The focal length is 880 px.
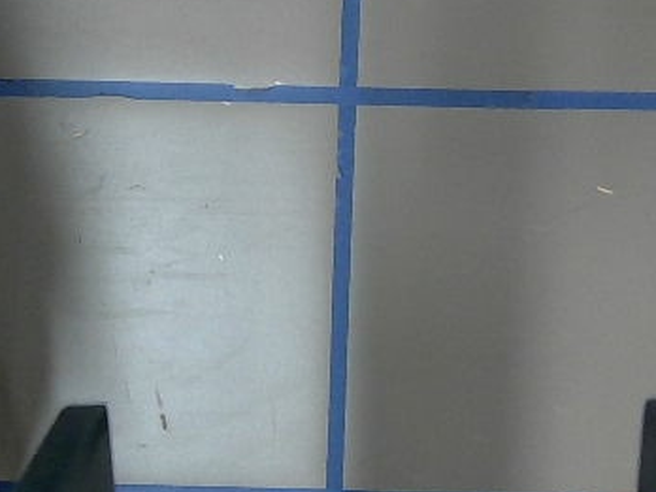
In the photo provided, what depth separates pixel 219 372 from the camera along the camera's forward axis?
1.642 feet

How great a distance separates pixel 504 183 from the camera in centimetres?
48.4

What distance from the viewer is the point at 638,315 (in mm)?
499

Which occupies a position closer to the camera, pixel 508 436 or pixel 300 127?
pixel 300 127

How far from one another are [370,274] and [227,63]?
14.0cm

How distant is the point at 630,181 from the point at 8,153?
0.340 metres

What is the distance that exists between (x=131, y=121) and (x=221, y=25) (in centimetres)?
7.1

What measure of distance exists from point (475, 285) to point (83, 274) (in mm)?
218

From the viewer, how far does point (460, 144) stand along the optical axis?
1.573 ft

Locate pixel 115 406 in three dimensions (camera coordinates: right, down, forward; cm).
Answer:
(-12.1, 9.1, 50.3)

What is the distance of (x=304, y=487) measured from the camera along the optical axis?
0.514 metres

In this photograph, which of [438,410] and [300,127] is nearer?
[300,127]

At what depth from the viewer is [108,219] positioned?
0.484 meters

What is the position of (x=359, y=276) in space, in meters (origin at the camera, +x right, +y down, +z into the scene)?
(0.017, 0.017, 0.492)

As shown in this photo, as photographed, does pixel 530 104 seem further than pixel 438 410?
No

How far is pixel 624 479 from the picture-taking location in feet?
1.693

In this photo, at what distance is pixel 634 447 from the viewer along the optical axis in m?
0.513

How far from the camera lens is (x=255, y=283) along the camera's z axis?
1.612 feet

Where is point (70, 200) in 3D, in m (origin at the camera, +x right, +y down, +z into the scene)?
(-0.141, -0.025, 0.481)

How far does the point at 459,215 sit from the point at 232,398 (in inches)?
6.45

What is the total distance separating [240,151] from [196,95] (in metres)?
0.038
